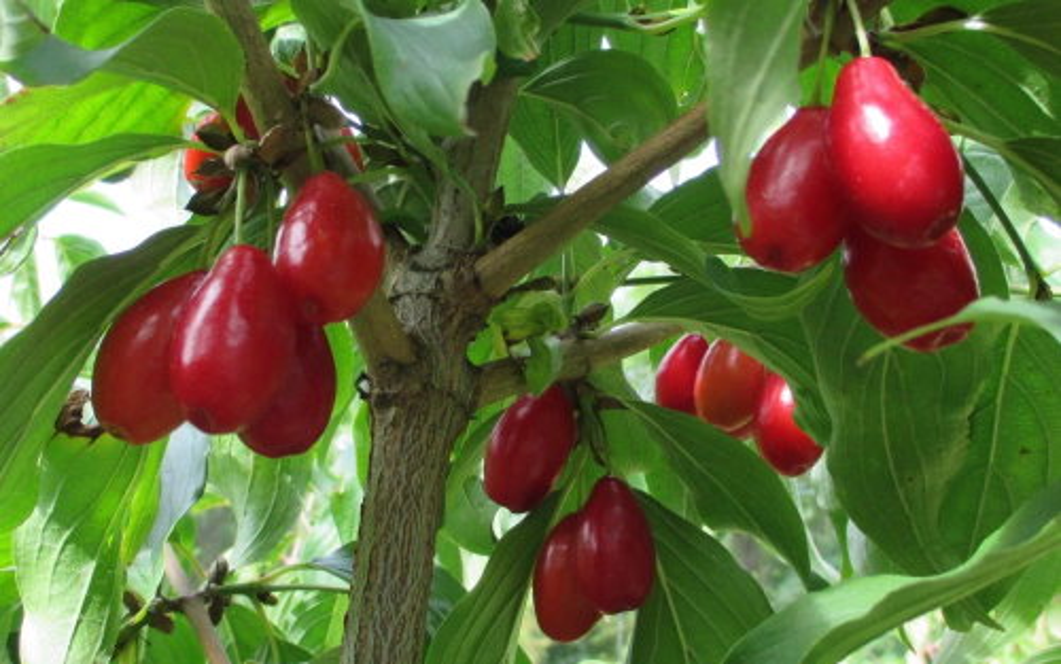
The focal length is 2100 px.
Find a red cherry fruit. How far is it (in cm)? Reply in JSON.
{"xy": [892, 158], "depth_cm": 28.6}
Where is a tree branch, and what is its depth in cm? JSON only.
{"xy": [590, 202], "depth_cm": 33.6}
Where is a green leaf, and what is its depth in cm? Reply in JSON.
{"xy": [728, 482], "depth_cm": 42.2}
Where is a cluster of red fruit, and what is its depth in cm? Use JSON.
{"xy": [868, 202], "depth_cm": 28.7}
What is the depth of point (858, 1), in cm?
32.5
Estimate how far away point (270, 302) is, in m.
0.31
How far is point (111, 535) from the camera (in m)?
0.41
